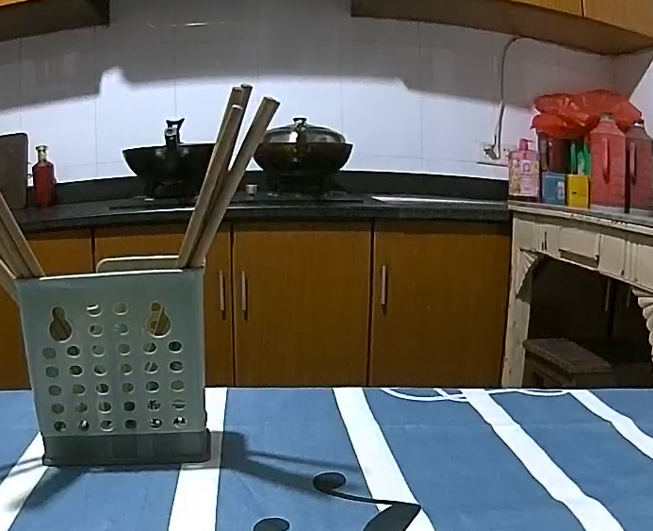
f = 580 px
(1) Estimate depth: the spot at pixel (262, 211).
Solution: 5.0 feet
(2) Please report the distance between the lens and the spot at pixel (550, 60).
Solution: 7.0 feet
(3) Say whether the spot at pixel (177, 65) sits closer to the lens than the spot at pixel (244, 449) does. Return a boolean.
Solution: false
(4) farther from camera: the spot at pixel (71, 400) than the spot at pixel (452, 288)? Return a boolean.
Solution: false
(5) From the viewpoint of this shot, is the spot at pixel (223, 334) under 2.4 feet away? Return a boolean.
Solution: false
